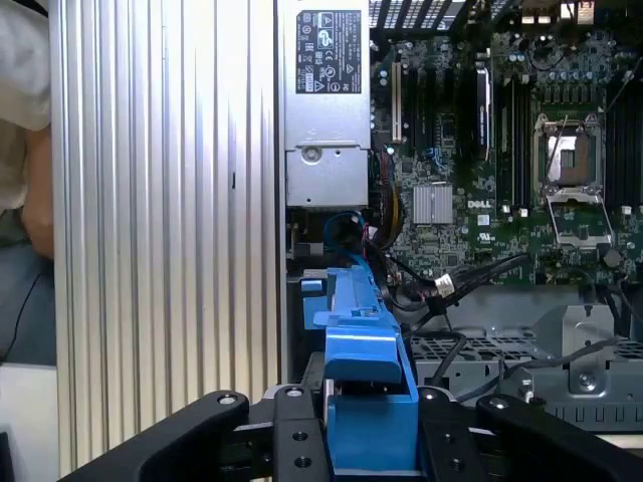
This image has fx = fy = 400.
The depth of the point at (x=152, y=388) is nineteen inches.
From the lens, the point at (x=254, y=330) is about nineteen inches away.
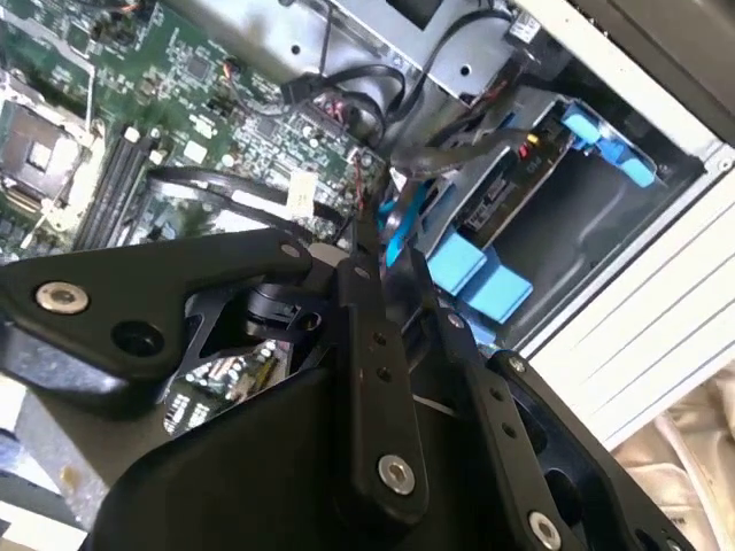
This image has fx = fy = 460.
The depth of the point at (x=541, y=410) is four inches.
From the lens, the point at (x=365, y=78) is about twelve inches away.
